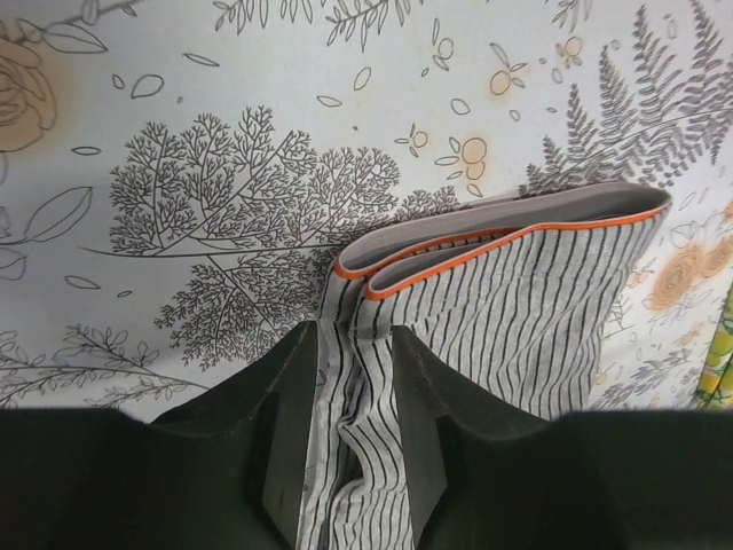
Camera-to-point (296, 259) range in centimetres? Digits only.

15.2

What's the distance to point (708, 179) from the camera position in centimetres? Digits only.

24.0

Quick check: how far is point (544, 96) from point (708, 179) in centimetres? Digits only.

14.1

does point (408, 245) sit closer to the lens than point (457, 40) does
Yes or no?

no

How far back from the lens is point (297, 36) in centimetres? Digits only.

12.1

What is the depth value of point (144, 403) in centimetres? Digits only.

15.2

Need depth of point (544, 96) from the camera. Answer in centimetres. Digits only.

16.7

